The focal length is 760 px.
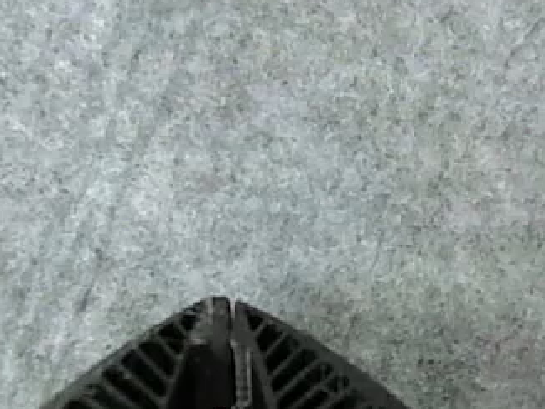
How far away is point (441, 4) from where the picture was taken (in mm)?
137

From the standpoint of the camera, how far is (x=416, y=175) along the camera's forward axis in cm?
13.2

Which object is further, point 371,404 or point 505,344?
point 505,344

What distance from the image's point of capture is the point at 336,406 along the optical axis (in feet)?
0.321

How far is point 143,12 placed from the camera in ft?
0.464

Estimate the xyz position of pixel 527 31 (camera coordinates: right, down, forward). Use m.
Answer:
(0.045, -0.030, 0.134)

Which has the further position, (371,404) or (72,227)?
(72,227)

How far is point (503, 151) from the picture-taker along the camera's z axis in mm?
131

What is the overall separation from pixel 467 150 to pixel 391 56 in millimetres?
21

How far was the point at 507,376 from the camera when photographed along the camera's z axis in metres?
0.124

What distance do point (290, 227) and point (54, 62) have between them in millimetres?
54

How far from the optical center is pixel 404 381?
126mm

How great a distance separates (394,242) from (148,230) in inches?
1.70

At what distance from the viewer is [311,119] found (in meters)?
0.135

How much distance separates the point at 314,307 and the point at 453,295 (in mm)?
23

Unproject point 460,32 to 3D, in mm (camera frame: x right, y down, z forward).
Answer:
(33, -30, 135)

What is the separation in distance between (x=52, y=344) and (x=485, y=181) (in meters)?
0.080

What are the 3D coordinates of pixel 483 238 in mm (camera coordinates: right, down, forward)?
(35, 6, 128)

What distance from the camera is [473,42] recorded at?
135 mm

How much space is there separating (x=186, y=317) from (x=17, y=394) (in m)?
0.036
